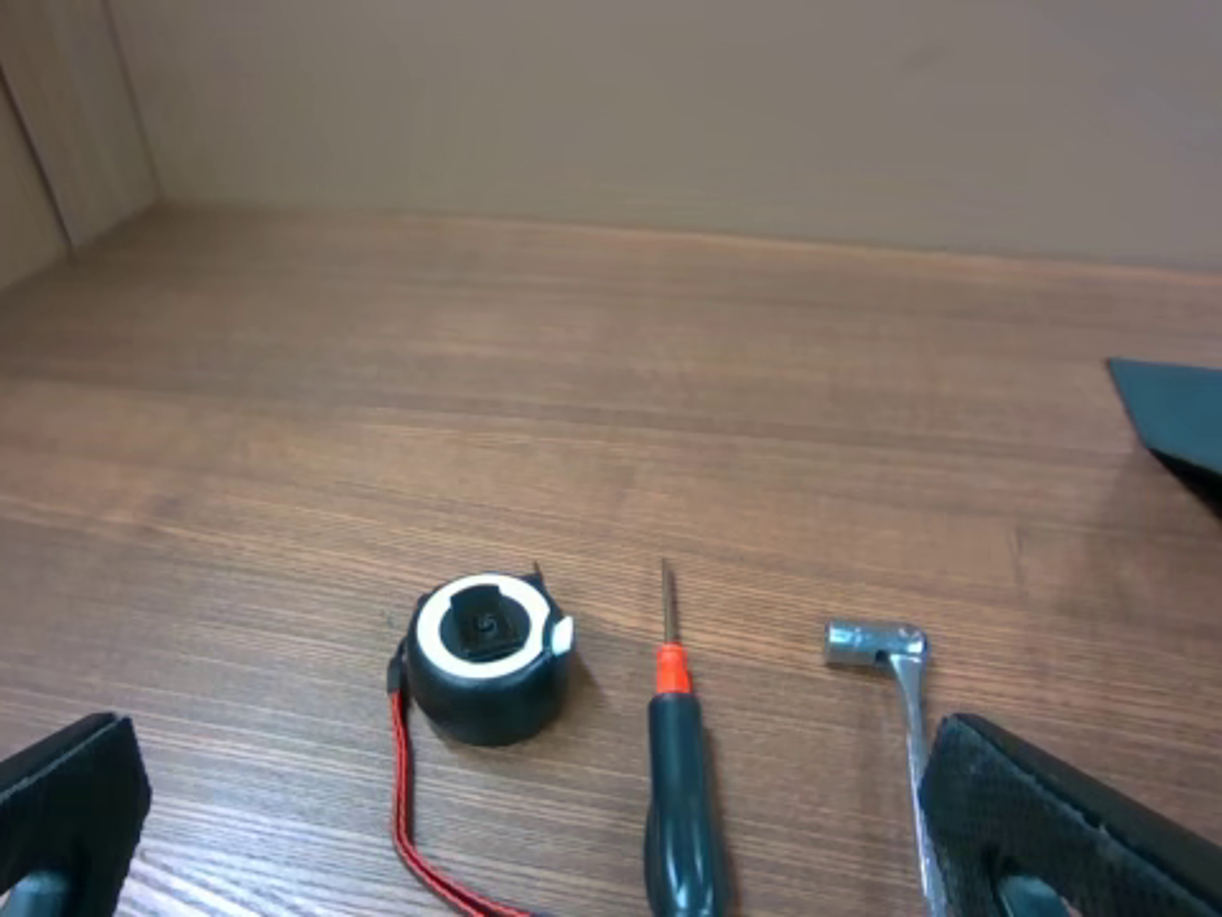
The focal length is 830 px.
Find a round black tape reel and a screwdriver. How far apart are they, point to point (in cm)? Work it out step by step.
Round black tape reel: pixel (492, 632), depth ≈ 27.3 cm
Screwdriver: pixel (683, 862), depth ≈ 22.0 cm
Difference in the image plane ≈ 7.4 cm
Depth difference = 27.3 - 22.0 = 5.3 cm
Straight-line distance = √(difference in the image plane² + depth difference²) = √(7.4² + 5.3²) = 9.1 cm
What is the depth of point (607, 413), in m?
0.426
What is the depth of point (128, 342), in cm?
50.7
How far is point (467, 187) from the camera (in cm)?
63.2
